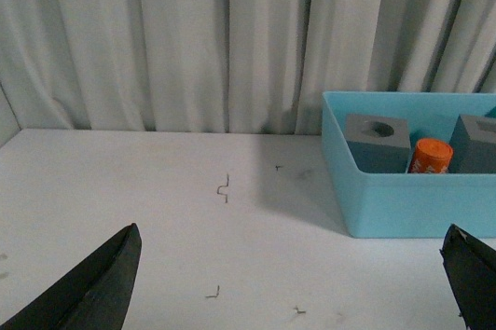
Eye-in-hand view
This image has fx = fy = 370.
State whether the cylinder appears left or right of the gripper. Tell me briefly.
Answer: Right, as far as I can tell.
